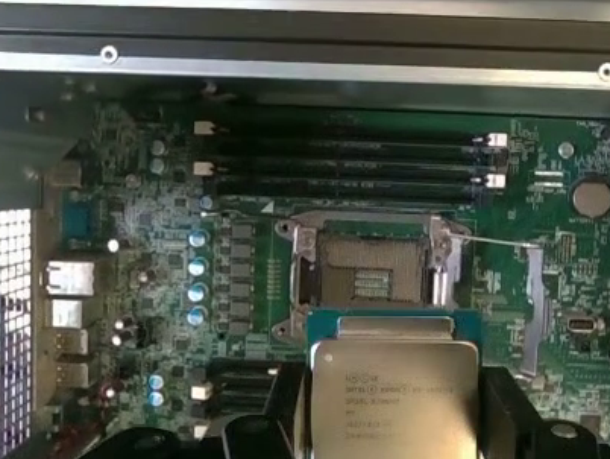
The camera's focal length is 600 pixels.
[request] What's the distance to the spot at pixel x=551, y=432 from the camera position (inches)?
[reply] 4.1 in or so.
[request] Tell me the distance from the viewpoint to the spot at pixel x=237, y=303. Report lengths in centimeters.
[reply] About 32.1 cm.
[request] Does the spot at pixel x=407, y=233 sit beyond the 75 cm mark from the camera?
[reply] Nope.
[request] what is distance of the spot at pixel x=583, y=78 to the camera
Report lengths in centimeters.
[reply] 16.0 cm or so.
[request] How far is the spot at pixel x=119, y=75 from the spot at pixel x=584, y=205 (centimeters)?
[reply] It's about 24.3 cm.
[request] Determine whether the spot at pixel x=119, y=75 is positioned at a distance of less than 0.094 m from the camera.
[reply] Nope.
